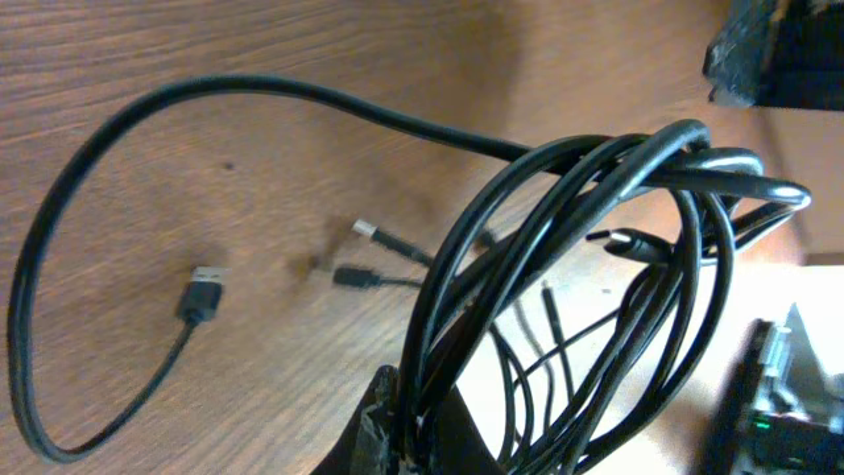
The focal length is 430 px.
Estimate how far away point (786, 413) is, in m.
0.488
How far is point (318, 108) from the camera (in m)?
0.233
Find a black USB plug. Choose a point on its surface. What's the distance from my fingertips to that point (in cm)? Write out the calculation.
Where the fingertips would meet: at (418, 389), depth ≈ 9.5 cm
Black USB plug: at (203, 290), depth ≈ 18.5 cm
Ahead = object depth − fingertip depth = 18.5 − 9.5 = 9.0 cm
Right of the fingertips ≈ -9.4 cm
Down from the fingertips ≈ -1.1 cm
Straight-line distance = √(ahead² + right² + down²) = √(9.0² + (-9.4)² + (-1.1)²) = 13.1 cm
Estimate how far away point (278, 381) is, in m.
0.202
